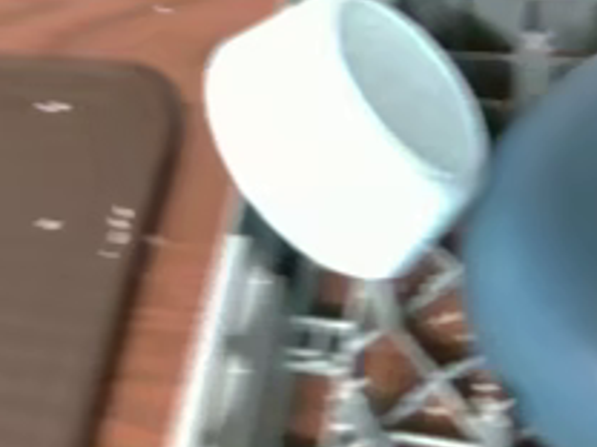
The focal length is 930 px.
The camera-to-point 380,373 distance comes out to 43.4 cm.
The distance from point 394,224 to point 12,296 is 24.1 cm.
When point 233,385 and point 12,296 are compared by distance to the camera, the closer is point 233,385.
